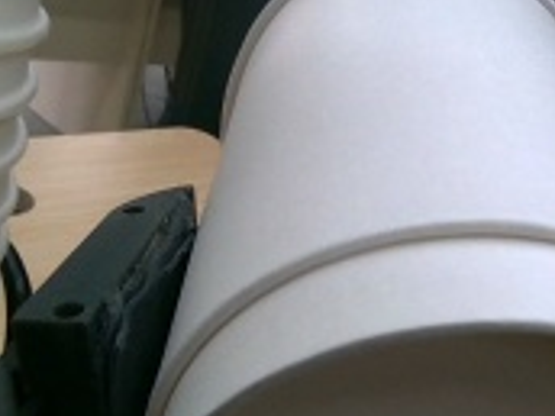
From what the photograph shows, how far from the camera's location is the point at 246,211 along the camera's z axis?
0.085 m

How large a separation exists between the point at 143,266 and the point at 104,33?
196.8 centimetres

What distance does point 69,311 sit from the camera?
78 millimetres

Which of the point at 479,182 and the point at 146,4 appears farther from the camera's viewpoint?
the point at 146,4

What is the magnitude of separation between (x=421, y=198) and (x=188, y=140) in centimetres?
62.2

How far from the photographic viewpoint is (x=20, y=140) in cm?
17.0

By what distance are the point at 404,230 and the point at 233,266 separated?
0.020m

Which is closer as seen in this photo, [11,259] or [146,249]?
[146,249]

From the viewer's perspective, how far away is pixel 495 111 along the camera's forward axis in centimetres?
8.5

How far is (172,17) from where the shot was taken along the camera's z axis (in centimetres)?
193.0

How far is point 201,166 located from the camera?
636 mm

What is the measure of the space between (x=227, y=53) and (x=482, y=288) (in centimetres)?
163.9

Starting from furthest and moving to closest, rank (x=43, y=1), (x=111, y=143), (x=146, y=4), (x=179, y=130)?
(x=146, y=4), (x=43, y=1), (x=179, y=130), (x=111, y=143)

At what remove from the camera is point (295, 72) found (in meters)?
0.115

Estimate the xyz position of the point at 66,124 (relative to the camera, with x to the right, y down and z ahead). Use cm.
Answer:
(-66.0, -26.4, 232.2)

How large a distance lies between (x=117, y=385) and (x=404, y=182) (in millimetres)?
38

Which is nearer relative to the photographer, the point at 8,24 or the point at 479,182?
the point at 479,182

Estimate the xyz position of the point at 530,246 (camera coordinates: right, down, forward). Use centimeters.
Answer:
(2.5, 0.4, 6.5)

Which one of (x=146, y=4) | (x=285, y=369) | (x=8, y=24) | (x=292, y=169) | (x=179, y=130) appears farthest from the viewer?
(x=146, y=4)

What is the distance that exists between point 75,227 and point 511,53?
414 mm

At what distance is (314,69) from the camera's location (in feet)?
0.360

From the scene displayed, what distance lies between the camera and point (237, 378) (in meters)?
0.065

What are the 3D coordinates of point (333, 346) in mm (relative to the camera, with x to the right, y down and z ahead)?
(5, 12, 61)
